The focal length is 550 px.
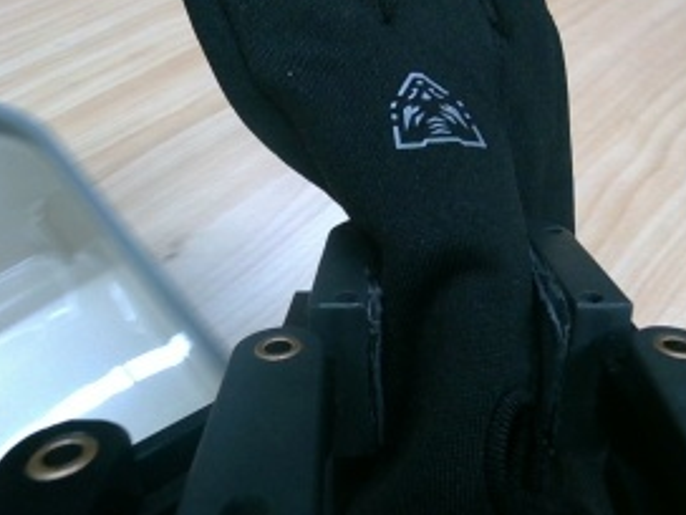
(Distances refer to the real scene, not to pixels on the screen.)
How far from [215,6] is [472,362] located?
0.076m

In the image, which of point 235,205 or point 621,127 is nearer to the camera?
point 235,205

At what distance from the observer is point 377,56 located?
0.098m

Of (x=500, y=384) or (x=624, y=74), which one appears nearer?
(x=500, y=384)

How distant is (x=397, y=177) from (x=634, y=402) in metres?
0.050

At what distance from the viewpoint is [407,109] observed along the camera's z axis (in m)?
0.095

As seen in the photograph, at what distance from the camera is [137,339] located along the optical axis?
244 mm

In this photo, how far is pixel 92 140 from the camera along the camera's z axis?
0.290 metres

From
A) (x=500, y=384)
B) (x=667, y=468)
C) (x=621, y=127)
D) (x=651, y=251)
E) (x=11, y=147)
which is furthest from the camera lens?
(x=621, y=127)

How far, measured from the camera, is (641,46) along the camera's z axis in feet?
1.133

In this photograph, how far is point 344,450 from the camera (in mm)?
85

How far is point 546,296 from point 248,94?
0.063 m

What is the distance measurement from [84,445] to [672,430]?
0.066 metres

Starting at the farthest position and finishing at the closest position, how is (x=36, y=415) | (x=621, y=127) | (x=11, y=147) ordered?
(x=621, y=127) → (x=36, y=415) → (x=11, y=147)

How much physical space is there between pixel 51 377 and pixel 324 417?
209 millimetres

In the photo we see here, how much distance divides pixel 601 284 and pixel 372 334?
0.120 ft

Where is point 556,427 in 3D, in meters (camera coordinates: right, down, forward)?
(0.033, 0.027, 0.081)

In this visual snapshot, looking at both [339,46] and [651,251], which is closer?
[339,46]

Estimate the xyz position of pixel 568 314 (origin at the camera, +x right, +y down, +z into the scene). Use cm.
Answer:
(3.4, 0.8, 7.9)

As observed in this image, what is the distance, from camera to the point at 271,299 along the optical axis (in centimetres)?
25.5

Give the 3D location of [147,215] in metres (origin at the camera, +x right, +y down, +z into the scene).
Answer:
(-0.091, -0.020, 0.271)

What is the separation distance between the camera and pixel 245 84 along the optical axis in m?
0.102

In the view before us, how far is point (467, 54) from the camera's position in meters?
0.101
